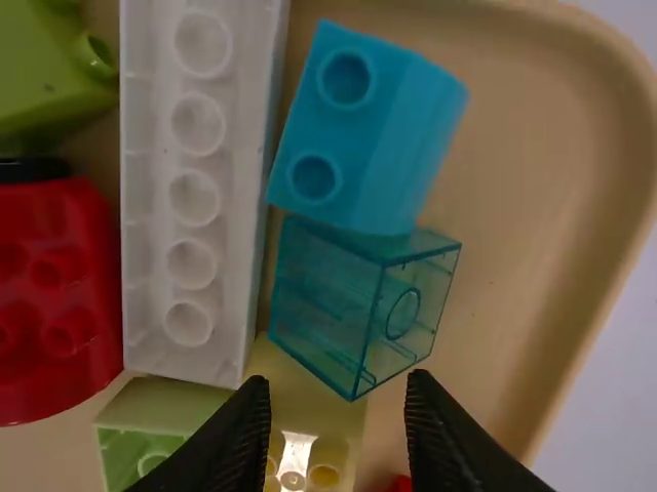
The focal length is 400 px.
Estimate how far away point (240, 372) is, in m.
0.102
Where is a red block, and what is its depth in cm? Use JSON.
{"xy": [60, 258], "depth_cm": 8.9}
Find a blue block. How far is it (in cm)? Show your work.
Position in the image: (375, 115)
Edge pixels: (336, 225), (398, 47)
Size in pixels = sqrt((398 - 336)**2 + (225 - 47)**2) = 188 px
Actual size ~ 3.1 cm
Depth = focal length * actual size / size in pixels = 400 * 3.1 / 188 = 6.6 cm
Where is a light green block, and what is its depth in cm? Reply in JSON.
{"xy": [58, 81], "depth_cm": 7.8}
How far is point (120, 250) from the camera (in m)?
0.101
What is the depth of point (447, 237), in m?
0.100
